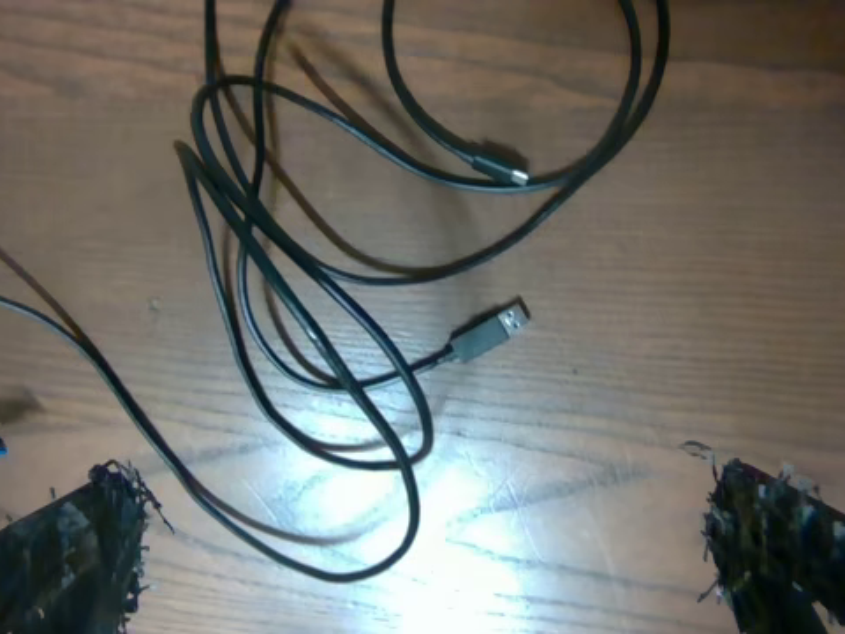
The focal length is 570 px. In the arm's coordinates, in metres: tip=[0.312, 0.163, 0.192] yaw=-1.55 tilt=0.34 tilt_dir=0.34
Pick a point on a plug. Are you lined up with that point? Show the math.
Plug: pixel (492, 330)
Going straight down, the gripper lands at: (456, 343)
Error right in the image ≈ 0.017 m
Error up in the image ≈ 0.007 m
Image right, in the arm's axes = (cos(yaw), sin(yaw)) = (cos(-1.55), sin(-1.55)) = (0.021, -1.000)
Image up, in the arm's axes = (-sin(yaw), cos(yaw)) = (1.000, 0.021)
Move = error right × image right + error up × image up = 0.017 × (0.021, -1.000) + 0.007 × (1.000, 0.021) = (0.007, -0.017) m
Goal = tip + move = (0.312, 0.163) + (0.007, -0.017) = (0.319, 0.146) m
Distance to move = √(0.007² + (-0.017)²) = 0.018 m
Lined up (within 0.02 m)? 0.018 < 0.02, so yes
